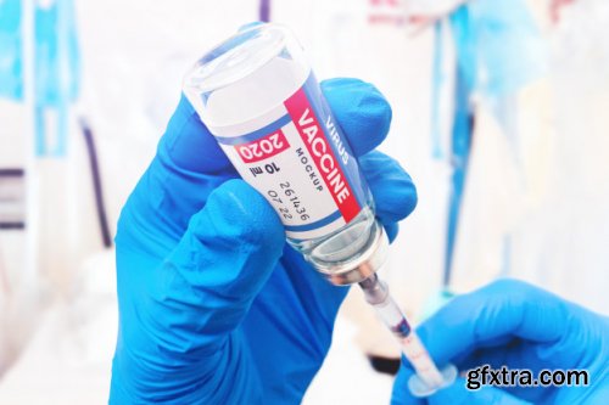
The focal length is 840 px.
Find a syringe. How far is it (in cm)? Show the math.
Pixel: (407, 341)
Opposite edges: (368, 277), (437, 389)
Span in pixels = √((437 - 368)² + (389 - 277)²) = 132 px
Physical span ≈ 3.2 cm
Depth = focal length × physical span / span in pixels = 840 × 3.2 / 132 = 20.4 cm
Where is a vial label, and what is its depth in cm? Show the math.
Pixel: (299, 163)
Opposite edges: (264, 114), (342, 225)
Span in pixels = √((342 - 264)² + (225 - 114)²) = 136 px
Physical span ≈ 2.6 cm
Depth = focal length × physical span / span in pixels = 840 × 2.6 / 136 = 16.1 cm
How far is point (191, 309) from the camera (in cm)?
17.4
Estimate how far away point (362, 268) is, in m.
0.172
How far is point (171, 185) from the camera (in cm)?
18.9
